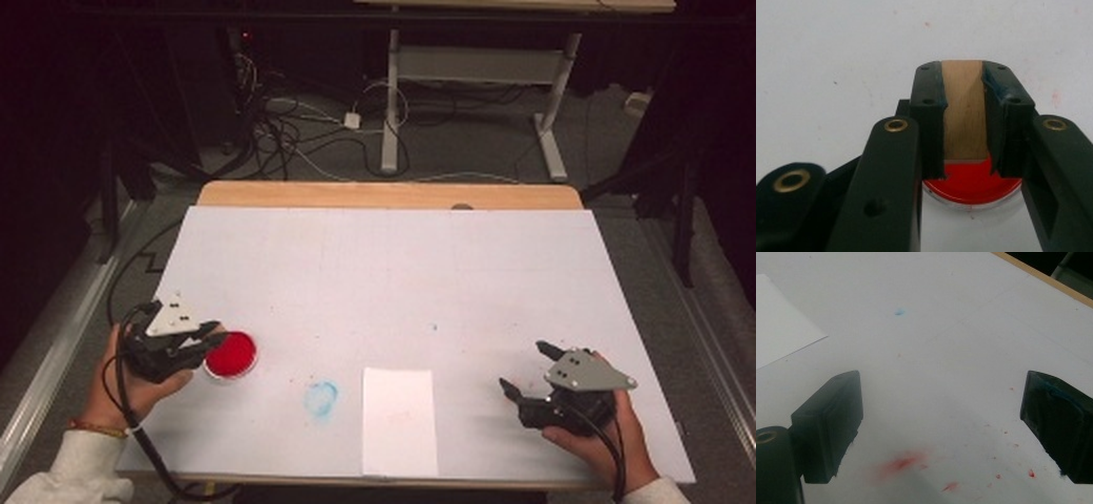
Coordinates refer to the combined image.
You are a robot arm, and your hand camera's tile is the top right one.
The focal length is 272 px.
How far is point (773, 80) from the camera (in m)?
0.22
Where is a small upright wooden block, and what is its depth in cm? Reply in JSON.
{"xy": [964, 112], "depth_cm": 10.3}
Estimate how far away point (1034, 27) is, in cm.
19.6
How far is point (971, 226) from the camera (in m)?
0.15
